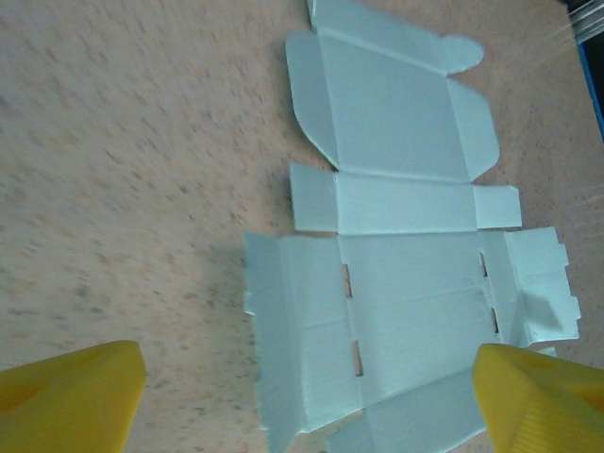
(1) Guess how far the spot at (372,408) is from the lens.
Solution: roughly 21 cm
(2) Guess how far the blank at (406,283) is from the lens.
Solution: roughly 25 cm
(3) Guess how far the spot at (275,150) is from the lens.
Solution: roughly 21 cm
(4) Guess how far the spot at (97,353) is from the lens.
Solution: roughly 8 cm
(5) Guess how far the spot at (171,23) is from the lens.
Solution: roughly 19 cm
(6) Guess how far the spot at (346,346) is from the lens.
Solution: roughly 21 cm
